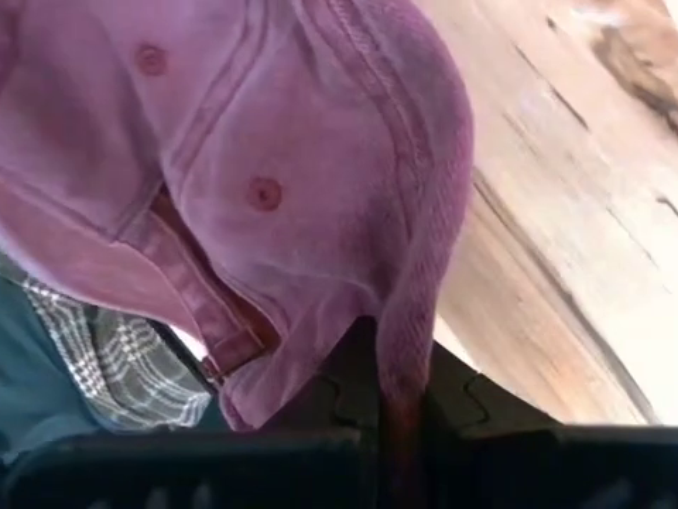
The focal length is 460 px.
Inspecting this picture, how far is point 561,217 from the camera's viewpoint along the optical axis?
0.374ft

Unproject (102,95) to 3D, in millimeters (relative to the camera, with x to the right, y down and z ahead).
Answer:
(-71, -48, 138)

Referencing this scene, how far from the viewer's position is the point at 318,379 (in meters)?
0.072

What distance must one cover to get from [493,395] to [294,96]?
0.087 meters

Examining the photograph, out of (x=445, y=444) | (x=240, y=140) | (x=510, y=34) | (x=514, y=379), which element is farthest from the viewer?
(x=514, y=379)

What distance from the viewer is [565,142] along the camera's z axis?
4.11 inches

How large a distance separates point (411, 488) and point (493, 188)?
7.6cm

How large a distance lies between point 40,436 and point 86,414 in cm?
6.4

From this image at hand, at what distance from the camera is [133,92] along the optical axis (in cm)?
13.7

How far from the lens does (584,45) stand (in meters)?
0.093

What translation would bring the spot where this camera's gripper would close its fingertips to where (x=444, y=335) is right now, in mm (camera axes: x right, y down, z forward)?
(25, 9, 49)

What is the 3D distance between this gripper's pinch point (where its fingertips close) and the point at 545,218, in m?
0.050

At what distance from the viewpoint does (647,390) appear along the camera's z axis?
12.5 cm

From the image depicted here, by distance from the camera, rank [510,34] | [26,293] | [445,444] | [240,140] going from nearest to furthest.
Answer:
[445,444]
[510,34]
[240,140]
[26,293]

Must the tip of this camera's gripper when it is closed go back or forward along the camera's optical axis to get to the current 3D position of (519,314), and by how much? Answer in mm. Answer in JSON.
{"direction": "forward", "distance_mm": 27}

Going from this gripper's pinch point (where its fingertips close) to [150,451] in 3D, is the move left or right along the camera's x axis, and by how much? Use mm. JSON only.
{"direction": "left", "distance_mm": 26}

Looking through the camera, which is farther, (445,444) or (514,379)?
(514,379)

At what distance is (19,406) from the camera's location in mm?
669

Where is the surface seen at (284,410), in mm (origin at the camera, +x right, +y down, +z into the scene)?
(-7, 21, 63)

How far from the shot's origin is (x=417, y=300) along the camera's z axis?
0.088 meters

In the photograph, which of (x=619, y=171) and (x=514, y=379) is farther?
(x=514, y=379)

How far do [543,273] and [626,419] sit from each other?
53 mm

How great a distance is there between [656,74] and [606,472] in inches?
3.36

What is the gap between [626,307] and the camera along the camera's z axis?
11.6 centimetres

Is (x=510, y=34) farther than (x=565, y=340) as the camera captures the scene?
No

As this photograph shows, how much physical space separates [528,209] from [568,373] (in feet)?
0.182

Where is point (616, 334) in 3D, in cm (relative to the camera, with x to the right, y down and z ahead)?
(7.4, 2.1, 12.2)
